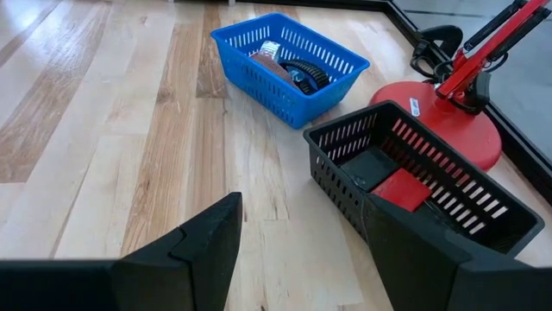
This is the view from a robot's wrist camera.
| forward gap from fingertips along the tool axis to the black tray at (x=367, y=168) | 151 mm |
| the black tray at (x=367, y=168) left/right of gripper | right |
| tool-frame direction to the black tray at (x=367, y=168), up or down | down |
